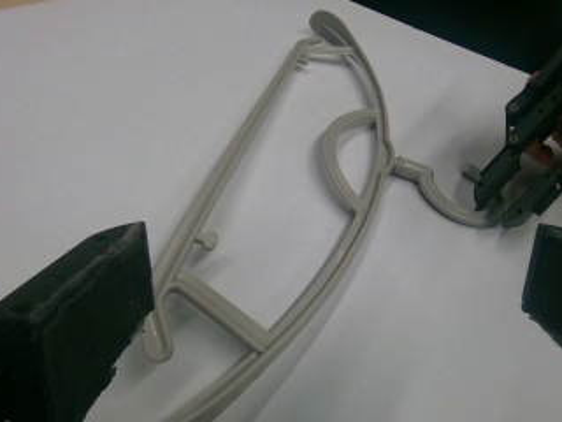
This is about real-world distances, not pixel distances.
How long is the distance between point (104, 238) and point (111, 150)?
18.9cm

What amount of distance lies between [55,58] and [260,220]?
223mm

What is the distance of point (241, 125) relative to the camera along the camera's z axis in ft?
0.95

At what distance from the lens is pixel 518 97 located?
248 mm

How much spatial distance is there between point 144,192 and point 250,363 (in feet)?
0.39

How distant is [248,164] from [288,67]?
5.49 inches

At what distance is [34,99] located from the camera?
0.27 meters

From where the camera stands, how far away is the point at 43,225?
0.20 meters

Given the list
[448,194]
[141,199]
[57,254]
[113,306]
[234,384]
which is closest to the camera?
[113,306]

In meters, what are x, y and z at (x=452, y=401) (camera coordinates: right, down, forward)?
(0.080, 0.089, 0.172)

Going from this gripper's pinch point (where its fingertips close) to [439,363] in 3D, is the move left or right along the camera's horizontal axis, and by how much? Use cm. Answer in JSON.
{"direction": "right", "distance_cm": 6.3}

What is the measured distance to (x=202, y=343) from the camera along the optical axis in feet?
0.57

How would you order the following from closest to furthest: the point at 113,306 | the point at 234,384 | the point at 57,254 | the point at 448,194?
the point at 113,306 < the point at 234,384 < the point at 57,254 < the point at 448,194

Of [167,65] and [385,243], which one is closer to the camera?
[385,243]

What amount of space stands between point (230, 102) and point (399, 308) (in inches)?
7.99

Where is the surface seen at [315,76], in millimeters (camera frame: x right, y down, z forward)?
(33, -127, 357)

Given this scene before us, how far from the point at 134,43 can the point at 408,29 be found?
33.7 cm

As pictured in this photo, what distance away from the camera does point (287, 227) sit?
228 mm

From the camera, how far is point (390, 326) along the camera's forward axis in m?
0.19

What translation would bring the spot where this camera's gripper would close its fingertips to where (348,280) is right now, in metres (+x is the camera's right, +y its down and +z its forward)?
(0.021, 0.031, 0.097)

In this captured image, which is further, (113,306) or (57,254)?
(57,254)

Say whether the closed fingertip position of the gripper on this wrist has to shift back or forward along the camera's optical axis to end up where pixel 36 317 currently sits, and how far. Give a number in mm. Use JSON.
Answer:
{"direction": "back", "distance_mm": 56}

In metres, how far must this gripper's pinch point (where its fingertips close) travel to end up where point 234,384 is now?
0.09

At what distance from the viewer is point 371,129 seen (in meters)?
0.32

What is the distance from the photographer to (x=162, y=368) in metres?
0.17

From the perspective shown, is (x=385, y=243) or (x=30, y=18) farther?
(x=30, y=18)

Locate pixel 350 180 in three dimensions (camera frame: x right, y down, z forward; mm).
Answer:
(49, -22, 266)
